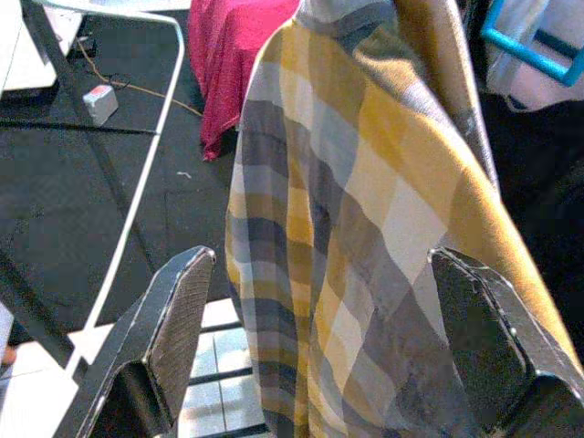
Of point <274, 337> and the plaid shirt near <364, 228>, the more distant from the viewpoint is point <274, 337>.
